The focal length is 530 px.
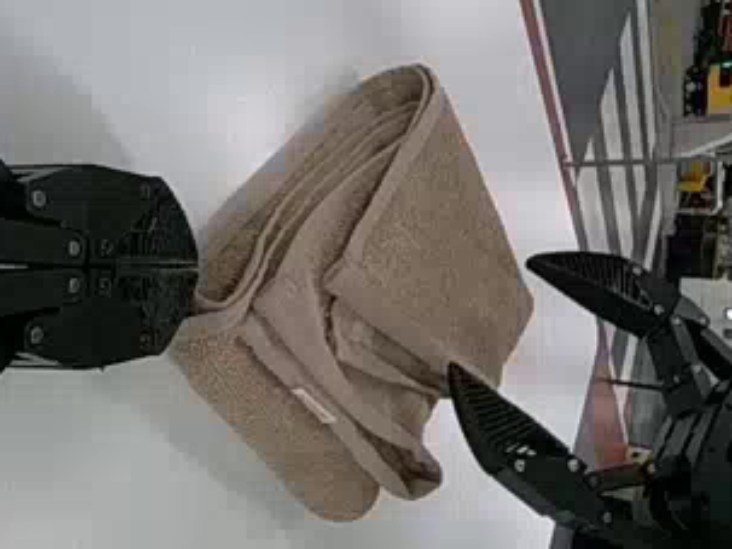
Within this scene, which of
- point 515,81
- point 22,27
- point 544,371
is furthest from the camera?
point 544,371

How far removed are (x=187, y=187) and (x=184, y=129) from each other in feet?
0.082

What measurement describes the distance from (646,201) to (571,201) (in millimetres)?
3182

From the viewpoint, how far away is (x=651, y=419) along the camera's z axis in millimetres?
7281

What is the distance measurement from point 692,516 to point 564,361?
50.8 centimetres

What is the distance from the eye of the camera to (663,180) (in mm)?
7013

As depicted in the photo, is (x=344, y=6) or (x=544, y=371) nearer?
(x=344, y=6)

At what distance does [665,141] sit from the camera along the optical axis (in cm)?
683.2

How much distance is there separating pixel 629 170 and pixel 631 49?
45.47 inches

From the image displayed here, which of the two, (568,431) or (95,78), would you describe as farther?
(568,431)

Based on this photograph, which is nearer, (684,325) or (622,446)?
(684,325)

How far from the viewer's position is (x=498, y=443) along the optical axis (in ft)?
0.841

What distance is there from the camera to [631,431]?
6311 millimetres

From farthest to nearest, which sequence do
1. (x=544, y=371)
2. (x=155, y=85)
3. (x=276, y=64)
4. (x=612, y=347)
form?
(x=612, y=347), (x=544, y=371), (x=276, y=64), (x=155, y=85)

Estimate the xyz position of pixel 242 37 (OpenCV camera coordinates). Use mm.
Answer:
(-59, -113, 248)

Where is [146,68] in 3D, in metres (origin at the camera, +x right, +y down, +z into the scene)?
(-0.089, -0.083, 0.210)

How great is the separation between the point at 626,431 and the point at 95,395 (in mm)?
7037

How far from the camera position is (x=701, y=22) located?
28.517 feet

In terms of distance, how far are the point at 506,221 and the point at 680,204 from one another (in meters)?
8.677

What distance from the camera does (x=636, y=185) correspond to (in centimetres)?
562.1

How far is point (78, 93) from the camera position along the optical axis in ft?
0.624

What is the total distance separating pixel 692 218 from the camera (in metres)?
8.029

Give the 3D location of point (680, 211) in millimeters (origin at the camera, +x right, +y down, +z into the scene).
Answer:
(4804, -963, 7883)
